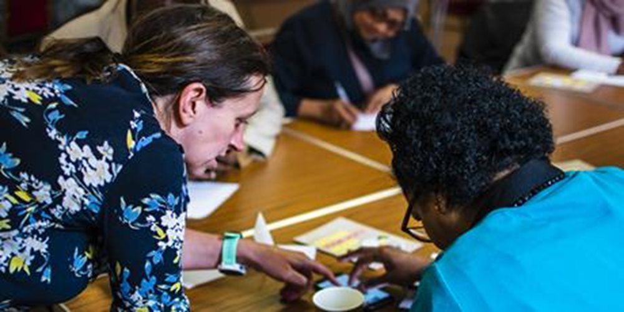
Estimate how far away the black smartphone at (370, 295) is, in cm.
228.3
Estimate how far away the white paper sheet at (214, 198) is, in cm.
269.6
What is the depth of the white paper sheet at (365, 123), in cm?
321.5
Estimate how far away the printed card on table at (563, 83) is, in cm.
352.5
